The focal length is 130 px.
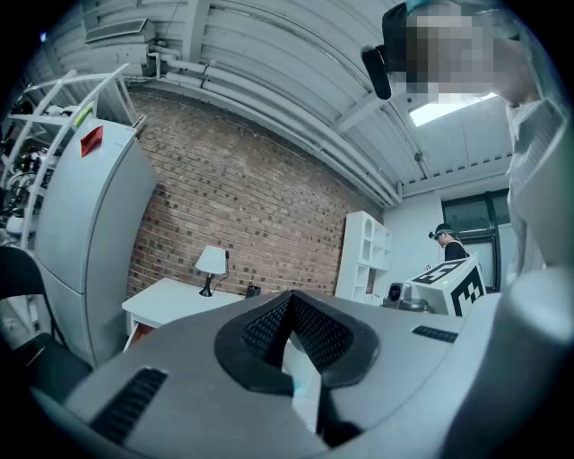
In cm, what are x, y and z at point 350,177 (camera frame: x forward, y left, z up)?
(195.5, -97.7, 78.5)

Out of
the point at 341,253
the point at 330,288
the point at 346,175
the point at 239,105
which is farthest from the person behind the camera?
the point at 346,175

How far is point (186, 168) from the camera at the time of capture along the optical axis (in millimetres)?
974

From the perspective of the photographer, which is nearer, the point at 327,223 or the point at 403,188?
the point at 327,223

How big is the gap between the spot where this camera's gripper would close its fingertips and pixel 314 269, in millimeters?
1472

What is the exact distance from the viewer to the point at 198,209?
3.302ft

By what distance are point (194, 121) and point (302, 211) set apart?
151.3 cm

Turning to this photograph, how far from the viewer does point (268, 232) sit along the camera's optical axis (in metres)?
1.281

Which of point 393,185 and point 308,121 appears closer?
point 308,121

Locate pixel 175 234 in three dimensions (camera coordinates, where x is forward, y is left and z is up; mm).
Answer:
(899, 896, -60)

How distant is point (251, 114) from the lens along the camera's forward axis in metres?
1.245

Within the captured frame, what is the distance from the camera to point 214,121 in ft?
3.637

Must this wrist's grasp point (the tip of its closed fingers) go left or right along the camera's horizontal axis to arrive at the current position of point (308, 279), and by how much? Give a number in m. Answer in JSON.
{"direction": "right", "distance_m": 0.214}

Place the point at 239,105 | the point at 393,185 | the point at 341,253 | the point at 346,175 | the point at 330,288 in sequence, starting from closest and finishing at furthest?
the point at 239,105 → the point at 330,288 → the point at 341,253 → the point at 346,175 → the point at 393,185

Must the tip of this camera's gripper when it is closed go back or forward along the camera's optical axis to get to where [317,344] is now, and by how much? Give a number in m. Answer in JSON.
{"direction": "back", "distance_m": 0.043}

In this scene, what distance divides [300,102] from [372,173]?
1.311m

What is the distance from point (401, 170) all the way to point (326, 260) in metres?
2.050

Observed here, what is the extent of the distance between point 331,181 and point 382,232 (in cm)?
108.2

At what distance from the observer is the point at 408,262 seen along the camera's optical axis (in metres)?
1.729

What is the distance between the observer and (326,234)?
162.3 cm

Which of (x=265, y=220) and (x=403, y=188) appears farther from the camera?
(x=403, y=188)

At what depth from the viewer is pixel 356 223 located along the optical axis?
159.0 cm

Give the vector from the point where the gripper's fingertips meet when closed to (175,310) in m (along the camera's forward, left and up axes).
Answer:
(0.387, 0.570, -0.366)

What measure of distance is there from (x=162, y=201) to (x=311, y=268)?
1.574 metres

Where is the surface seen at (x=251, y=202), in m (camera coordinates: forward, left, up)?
(1.233, 0.340, 0.232)

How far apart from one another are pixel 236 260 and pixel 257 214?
1.503 ft

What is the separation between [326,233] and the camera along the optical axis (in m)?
1.629
